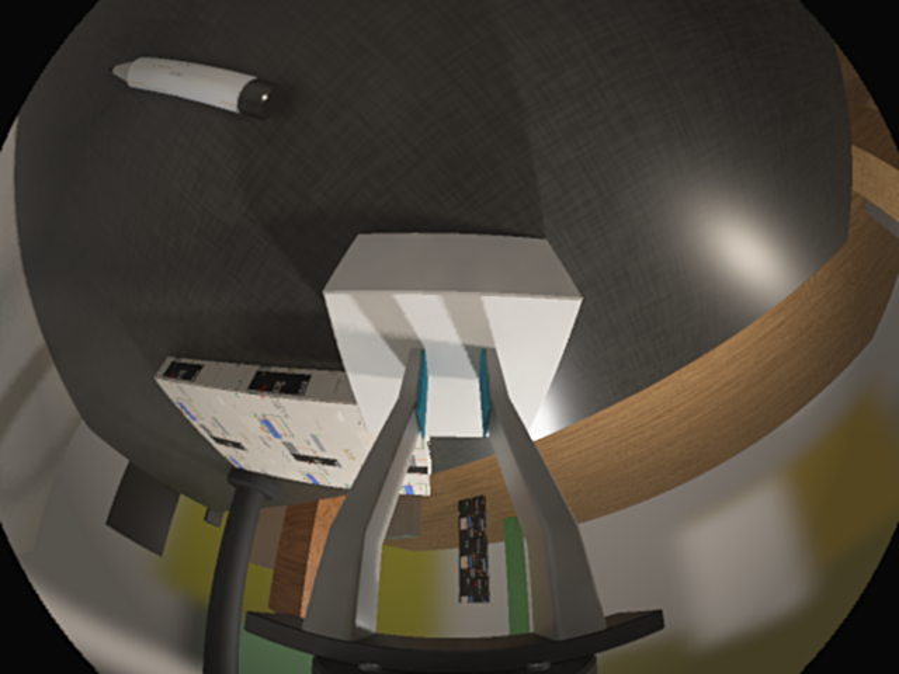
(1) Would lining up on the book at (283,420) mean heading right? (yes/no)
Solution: No
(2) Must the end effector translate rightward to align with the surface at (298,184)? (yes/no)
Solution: No
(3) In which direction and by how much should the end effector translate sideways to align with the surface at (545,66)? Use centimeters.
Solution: right by 4
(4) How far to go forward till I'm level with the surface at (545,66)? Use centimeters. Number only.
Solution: 5
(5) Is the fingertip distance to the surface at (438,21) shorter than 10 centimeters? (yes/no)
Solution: No
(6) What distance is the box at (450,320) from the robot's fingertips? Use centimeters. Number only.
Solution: 2
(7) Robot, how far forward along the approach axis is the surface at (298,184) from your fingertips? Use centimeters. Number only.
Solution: 5
